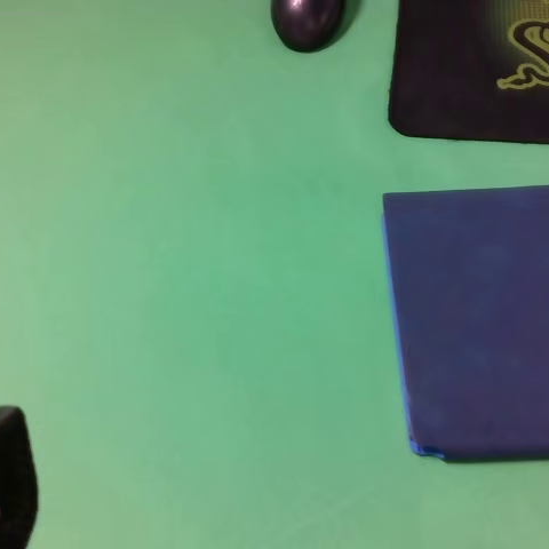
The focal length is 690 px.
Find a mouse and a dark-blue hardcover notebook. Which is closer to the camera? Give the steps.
Mouse: at (307, 23), depth ≈ 49.9 cm
Dark-blue hardcover notebook: at (519, 285), depth ≈ 39.0 cm
Compare the depths: 39.0 < 49.9
Closer to the camera: dark-blue hardcover notebook
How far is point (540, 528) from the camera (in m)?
0.335
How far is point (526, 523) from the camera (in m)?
0.337
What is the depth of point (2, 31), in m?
0.548
